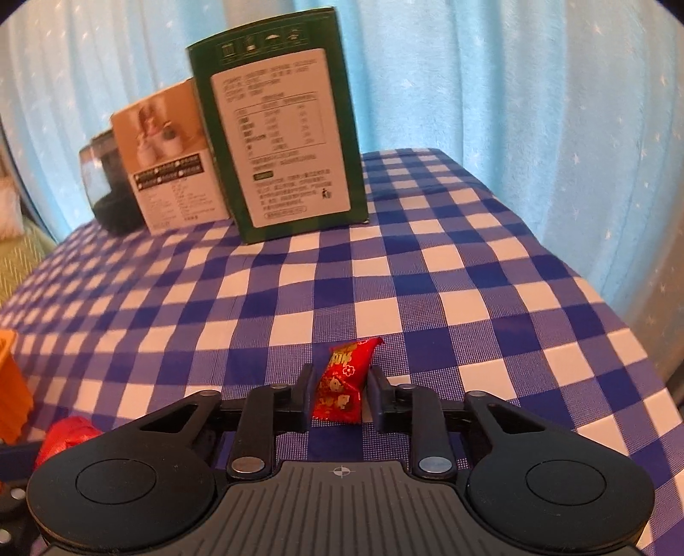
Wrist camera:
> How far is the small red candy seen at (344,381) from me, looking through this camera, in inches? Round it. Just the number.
5
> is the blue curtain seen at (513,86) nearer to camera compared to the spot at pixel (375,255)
No.
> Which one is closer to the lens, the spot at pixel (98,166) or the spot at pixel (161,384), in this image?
spot at pixel (161,384)
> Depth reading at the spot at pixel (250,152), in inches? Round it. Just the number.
10
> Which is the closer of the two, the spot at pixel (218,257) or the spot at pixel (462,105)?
spot at pixel (218,257)
